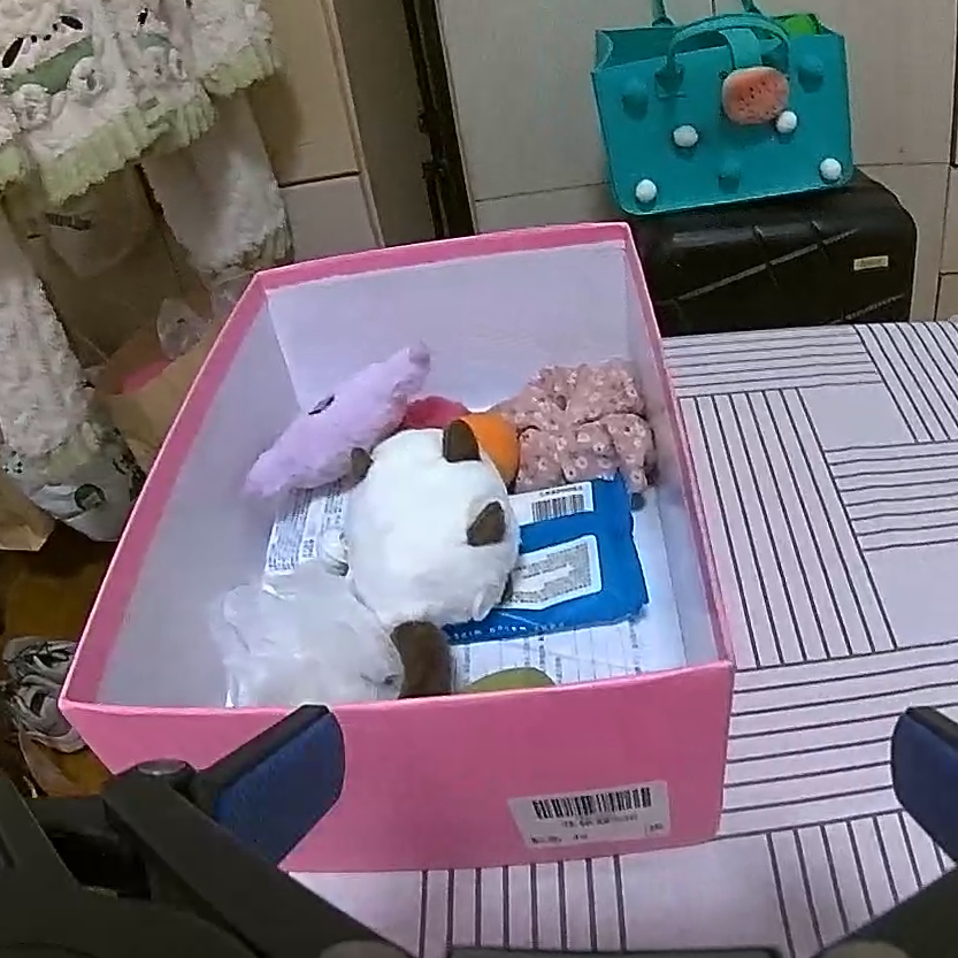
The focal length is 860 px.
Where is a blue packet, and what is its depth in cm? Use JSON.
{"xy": [576, 575], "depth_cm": 37.1}
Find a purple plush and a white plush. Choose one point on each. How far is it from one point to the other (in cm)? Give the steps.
Purple plush: at (359, 414), depth: about 39.2 cm
White plush: at (411, 513), depth: about 32.7 cm
Offset in the image plane: about 6.2 cm
Depth offset = 39.2 - 32.7 = 6.5 cm
Straight-line distance = sqrt(offset in the image plane^2 + depth offset^2) = sqrt(6.2^2 + 6.5^2) = 9.0 cm
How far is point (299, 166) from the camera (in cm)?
118.0
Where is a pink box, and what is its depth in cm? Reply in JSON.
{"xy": [436, 772], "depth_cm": 24.1}
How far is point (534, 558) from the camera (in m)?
0.383
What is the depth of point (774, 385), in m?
0.504
